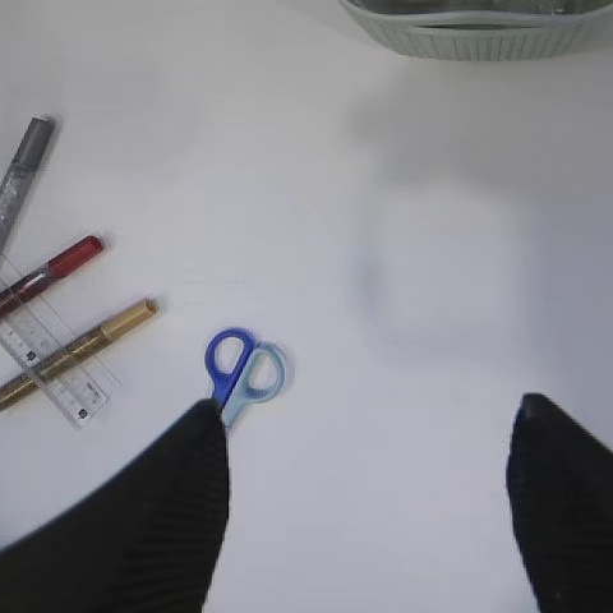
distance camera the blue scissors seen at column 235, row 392 38.4 centimeters.
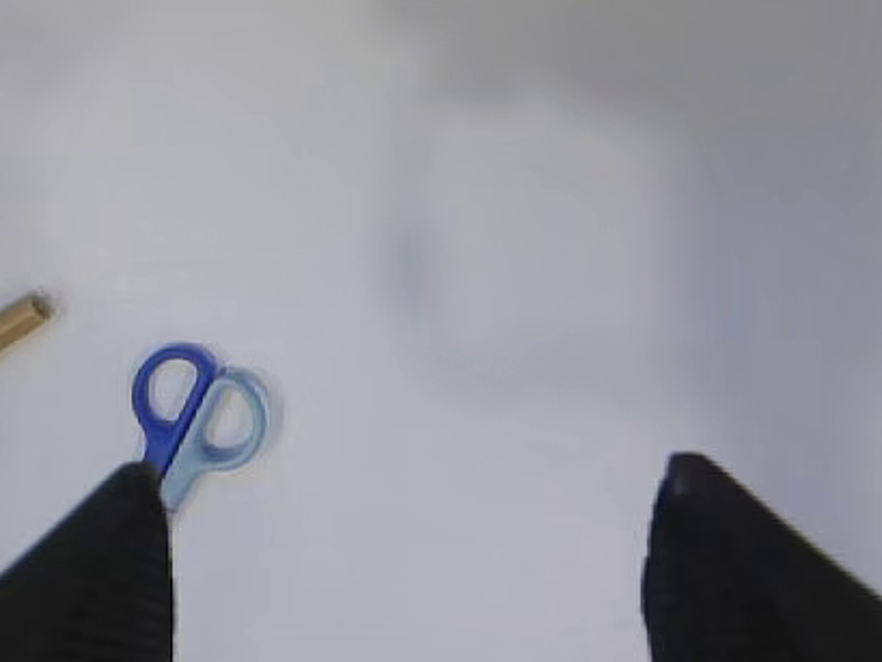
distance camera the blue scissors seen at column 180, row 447 38.1 centimeters.
